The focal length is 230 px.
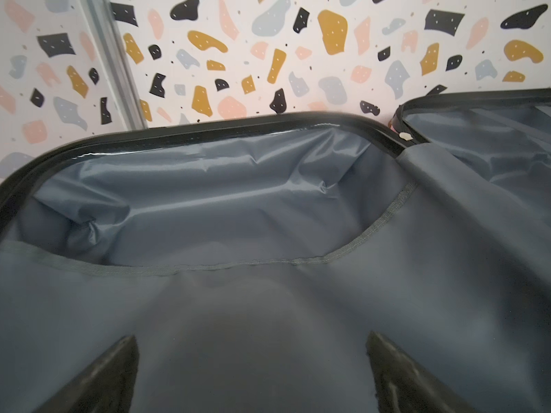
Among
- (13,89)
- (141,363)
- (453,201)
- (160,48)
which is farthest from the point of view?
(160,48)

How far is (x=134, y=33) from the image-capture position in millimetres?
364

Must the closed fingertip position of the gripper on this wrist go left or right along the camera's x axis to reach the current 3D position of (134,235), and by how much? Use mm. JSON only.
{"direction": "left", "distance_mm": 173}

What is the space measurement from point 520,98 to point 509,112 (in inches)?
1.01

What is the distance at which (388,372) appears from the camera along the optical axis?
83 mm

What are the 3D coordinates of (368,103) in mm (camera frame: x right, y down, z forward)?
(163, -172, 438)

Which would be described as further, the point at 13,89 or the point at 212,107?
the point at 212,107

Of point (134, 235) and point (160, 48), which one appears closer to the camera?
point (134, 235)

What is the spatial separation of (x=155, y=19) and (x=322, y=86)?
28.6 centimetres

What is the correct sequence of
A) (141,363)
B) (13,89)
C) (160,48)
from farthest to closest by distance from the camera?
(160,48)
(13,89)
(141,363)

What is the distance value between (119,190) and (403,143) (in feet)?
1.119

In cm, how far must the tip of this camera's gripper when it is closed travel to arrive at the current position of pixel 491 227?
20.7

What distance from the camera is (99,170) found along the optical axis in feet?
0.820

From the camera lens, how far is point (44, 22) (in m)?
0.286

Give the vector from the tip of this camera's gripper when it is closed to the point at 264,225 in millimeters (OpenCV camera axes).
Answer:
(-8, -28, 232)

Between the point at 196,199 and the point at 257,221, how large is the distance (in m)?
0.092

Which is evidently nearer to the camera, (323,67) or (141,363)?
(141,363)

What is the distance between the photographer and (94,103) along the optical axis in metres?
0.367

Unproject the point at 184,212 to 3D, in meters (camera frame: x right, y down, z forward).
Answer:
(-0.130, 0.008, 0.319)

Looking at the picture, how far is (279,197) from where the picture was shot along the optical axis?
0.369 meters

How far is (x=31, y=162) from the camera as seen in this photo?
0.221 meters

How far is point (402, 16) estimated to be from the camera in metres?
0.362

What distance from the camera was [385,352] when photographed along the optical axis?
8.5 cm

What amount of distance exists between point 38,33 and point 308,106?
0.402 metres

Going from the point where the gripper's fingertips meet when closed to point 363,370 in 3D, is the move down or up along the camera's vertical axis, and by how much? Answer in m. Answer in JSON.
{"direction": "down", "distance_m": 0.087}

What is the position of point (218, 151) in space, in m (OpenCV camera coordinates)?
(-0.072, -0.063, 0.284)

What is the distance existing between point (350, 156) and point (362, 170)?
24 millimetres
